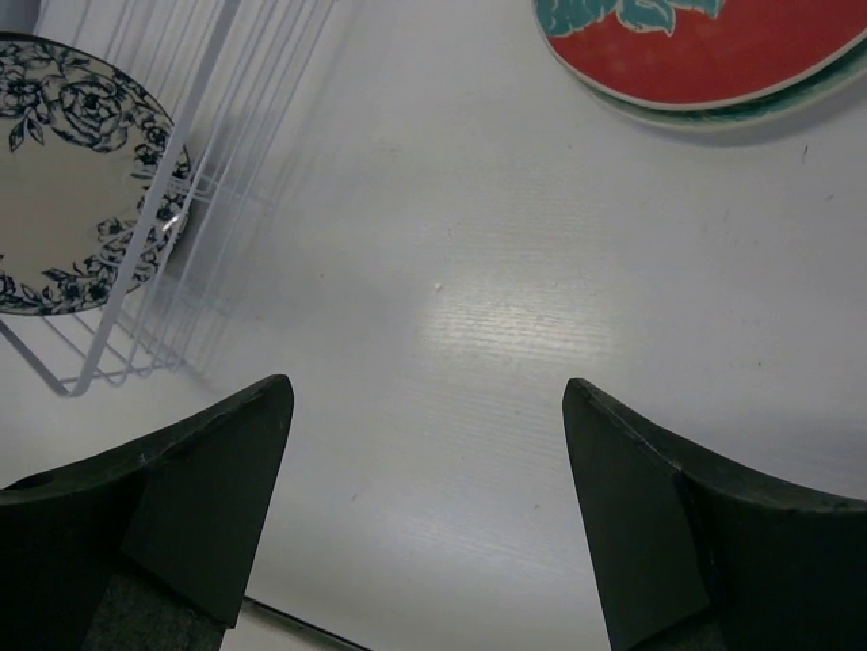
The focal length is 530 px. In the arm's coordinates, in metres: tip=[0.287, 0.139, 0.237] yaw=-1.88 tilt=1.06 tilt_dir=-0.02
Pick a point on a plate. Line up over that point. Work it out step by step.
Plate: pixel (86, 132)
Going straight down, the gripper lands at: (592, 387)
Error right in the picture ≈ -0.362 m
Error up in the picture ≈ 0.199 m
Picture right, in the arm's axes = (cos(yaw), sin(yaw)) = (cos(-1.88), sin(-1.88)) = (-0.304, -0.953)
Picture up, in the arm's axes = (-sin(yaw), cos(yaw)) = (0.953, -0.304)
Move = error right × picture right + error up × picture up = -0.362 × (-0.304, -0.953) + 0.199 × (0.953, -0.304) = (0.300, 0.284) m
Target = tip + move = (0.287, 0.139) + (0.300, 0.284) = (0.587, 0.423) m
Length of the move = √(0.300² + 0.284²) = 0.413 m
Lined up before moving (within 0.02 m)? 0.413 ≥ 0.02, so no
